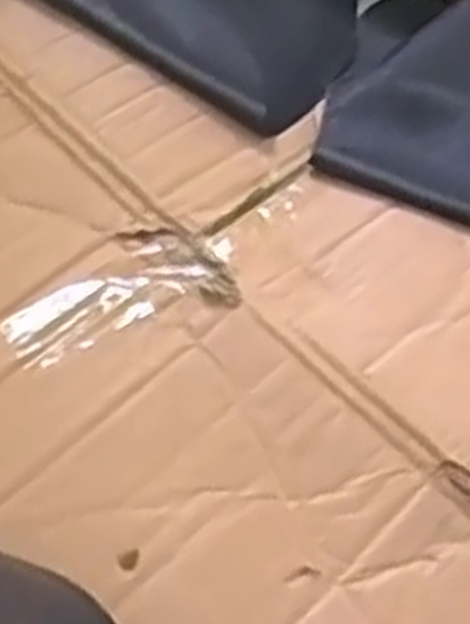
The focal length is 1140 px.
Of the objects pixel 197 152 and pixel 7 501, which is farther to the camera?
pixel 197 152

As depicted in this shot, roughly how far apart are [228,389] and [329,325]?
7.2cm

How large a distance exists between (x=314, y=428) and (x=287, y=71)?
0.937 ft

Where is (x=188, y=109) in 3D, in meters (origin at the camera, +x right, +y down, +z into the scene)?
(-0.032, -0.139, 0.774)

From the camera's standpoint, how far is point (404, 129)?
0.79 m

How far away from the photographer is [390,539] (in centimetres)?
63.2

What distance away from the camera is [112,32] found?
797mm

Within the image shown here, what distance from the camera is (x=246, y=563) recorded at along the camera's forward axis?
0.63 m

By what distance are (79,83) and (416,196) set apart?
0.24 metres

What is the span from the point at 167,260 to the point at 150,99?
0.418 feet

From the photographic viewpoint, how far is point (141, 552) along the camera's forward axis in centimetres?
62.7

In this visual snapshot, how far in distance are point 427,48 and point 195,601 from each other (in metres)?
0.44

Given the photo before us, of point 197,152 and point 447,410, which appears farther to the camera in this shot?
point 197,152

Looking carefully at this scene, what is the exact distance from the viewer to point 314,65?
2.705 ft

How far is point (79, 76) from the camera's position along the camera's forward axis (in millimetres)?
776

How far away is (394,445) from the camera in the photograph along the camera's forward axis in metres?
0.65

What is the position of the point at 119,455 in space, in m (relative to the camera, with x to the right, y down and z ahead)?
(-0.063, 0.077, 0.648)

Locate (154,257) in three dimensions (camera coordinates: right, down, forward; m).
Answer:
(-0.050, -0.035, 0.716)

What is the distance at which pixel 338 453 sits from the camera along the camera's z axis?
25.75 inches

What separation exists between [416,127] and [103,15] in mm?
239
